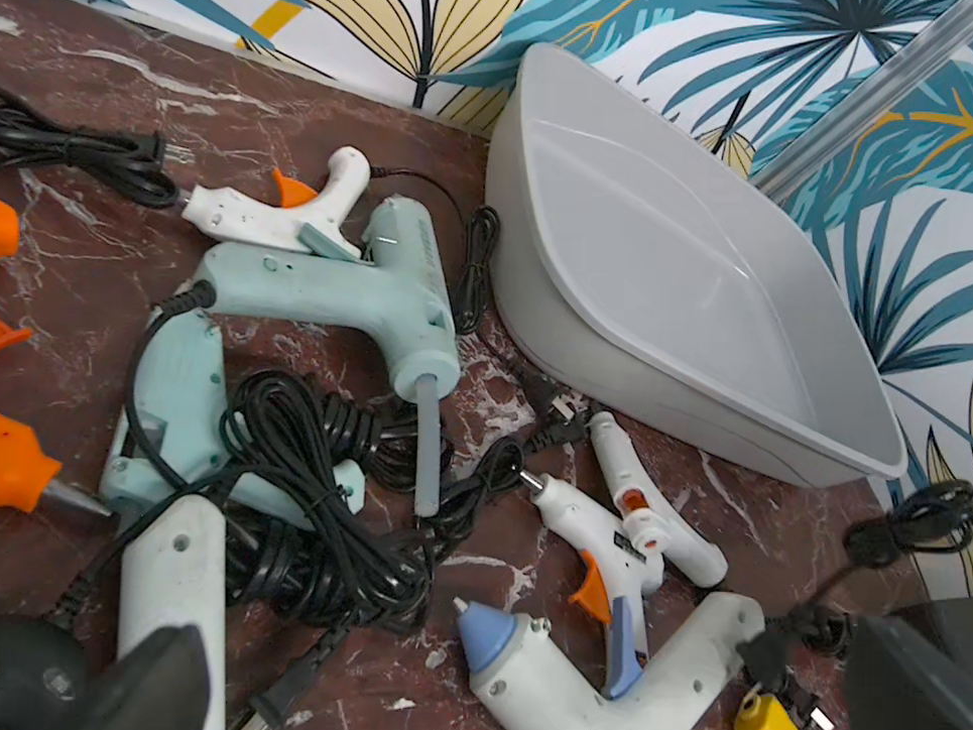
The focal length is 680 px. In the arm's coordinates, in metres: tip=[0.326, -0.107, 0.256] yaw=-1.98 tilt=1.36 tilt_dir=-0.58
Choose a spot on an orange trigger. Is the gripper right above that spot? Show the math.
Orange trigger: at (591, 594)
Where the gripper would land: below the image
Offset right in the image ≈ 0.229 m
Offset up in the image ≈ 0.144 m
Image right, in the arm's axes = (cos(yaw), sin(yaw)) = (cos(-1.98), sin(-1.98)) = (-0.398, -0.917)
Image up, in the arm's axes = (-sin(yaw), cos(yaw)) = (0.917, -0.398)
Move = offset right × image right + offset up × image up = 0.229 × (-0.398, -0.917) + 0.144 × (0.917, -0.398) = (0.041, -0.267) m
New position = tip + move = (0.326, -0.107) + (0.041, -0.267) = (0.367, -0.374) m
Distance to move = √(0.041² + (-0.267)²) = 0.270 m
Lined up (within 0.02 m)? 0.270 ≥ 0.02, so no
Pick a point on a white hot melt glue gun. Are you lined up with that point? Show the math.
White hot melt glue gun: at (295, 225)
Where the gripper would land: below the image
Offset right in the image ≈ -0.010 m
Offset up in the image ≈ 0.280 m
Image right, in the arm's axes = (cos(yaw), sin(yaw)) = (cos(-1.98), sin(-1.98)) = (-0.398, -0.917)
Image up, in the arm's axes = (-sin(yaw), cos(yaw)) = (0.917, -0.398)
Move = offset right × image right + offset up × image up = -0.010 × (-0.398, -0.917) + 0.280 × (0.917, -0.398) = (0.261, -0.102) m
New position = tip + move = (0.326, -0.107) + (0.261, -0.102) = (0.587, -0.209) m
Distance to move = √(0.261² + (-0.102)²) = 0.280 m
Lined up (within 0.02 m)? 0.280 ≥ 0.02, so no
